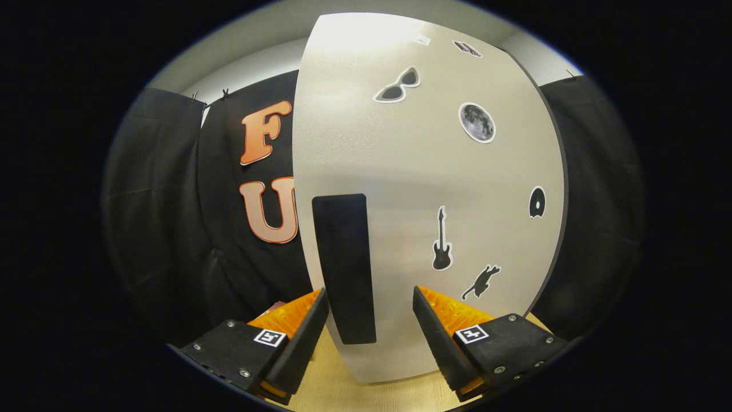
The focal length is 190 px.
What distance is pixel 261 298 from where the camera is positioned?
0.69 m

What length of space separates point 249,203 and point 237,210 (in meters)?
0.08

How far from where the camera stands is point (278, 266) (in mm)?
687

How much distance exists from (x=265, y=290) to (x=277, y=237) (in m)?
0.32

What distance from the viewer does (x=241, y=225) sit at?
67.1 cm

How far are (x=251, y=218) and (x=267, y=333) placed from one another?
0.74 metres

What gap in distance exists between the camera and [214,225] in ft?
2.12

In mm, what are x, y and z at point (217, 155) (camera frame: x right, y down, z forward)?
(-740, -321, 635)

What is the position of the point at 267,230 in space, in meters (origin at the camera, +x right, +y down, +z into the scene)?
(-0.412, 0.078, 0.670)

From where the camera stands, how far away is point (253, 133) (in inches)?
24.78

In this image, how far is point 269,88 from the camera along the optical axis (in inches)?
24.44

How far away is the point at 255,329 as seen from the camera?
0.07 m

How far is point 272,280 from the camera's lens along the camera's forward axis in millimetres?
691

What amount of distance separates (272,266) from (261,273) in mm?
82

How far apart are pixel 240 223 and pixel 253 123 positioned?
51.1 centimetres

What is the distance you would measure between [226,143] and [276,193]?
1.437 ft

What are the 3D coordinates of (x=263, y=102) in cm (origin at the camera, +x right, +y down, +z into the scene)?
(-50.5, -59.9, 62.5)

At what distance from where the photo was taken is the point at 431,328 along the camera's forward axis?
0.09m

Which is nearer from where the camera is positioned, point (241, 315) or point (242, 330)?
point (242, 330)

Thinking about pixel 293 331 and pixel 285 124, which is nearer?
pixel 293 331

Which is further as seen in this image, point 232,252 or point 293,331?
point 232,252
